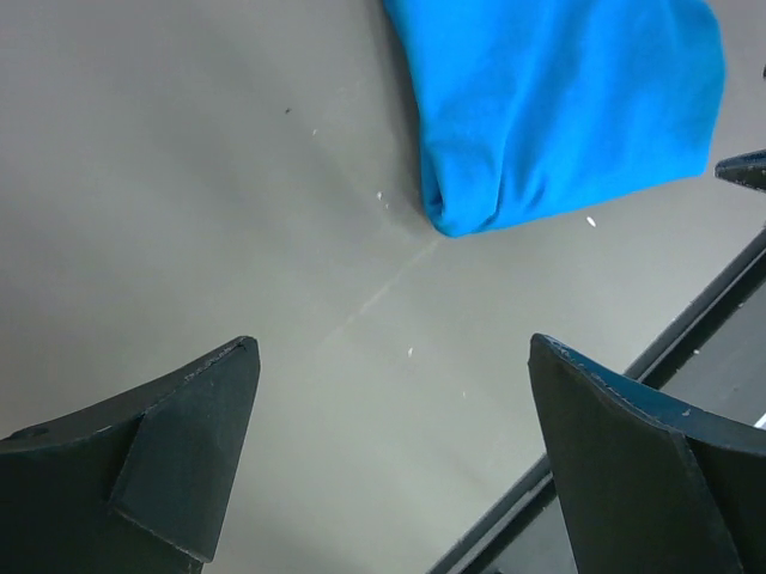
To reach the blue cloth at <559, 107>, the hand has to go right.
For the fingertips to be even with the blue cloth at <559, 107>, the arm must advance 5.3 in.
